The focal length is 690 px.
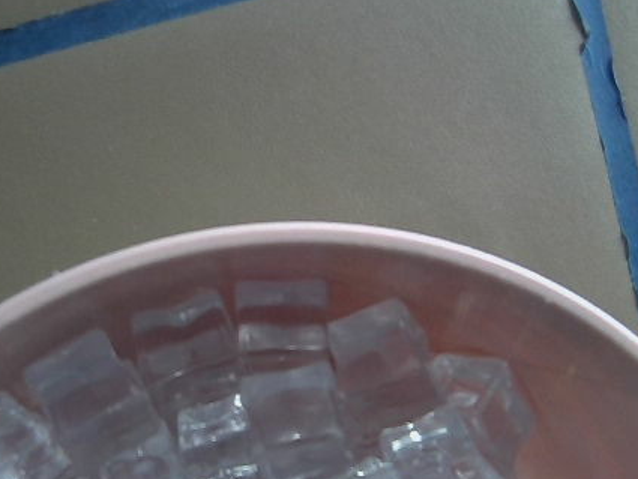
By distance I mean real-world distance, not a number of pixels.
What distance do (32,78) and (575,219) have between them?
174 mm

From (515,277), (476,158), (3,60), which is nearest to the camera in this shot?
(515,277)

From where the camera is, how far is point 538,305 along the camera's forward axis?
131 mm

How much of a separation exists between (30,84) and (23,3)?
2.3cm

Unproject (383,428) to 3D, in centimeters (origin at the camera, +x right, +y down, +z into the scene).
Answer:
(1.6, 4.6, 16.9)

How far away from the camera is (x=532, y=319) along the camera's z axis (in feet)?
0.46

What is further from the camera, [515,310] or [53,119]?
[53,119]

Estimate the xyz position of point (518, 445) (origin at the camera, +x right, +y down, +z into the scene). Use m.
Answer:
(0.052, 0.054, 0.183)

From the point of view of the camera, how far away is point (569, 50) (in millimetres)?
226

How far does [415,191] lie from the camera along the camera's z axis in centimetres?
22.1

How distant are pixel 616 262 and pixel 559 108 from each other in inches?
2.09

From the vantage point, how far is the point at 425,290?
155 mm

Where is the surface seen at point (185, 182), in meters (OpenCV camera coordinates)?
(-0.041, -0.017, 0.211)

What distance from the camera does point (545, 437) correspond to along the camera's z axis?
183mm

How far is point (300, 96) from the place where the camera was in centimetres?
21.4

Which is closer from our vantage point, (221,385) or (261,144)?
(221,385)

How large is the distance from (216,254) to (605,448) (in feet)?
0.34

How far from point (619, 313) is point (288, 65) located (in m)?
0.13

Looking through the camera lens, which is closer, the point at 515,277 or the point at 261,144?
the point at 515,277

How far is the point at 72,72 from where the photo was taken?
0.20 meters

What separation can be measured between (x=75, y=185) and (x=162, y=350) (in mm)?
69

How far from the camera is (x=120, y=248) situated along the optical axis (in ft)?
0.69

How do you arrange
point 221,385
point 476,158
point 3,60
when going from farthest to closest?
point 476,158
point 3,60
point 221,385
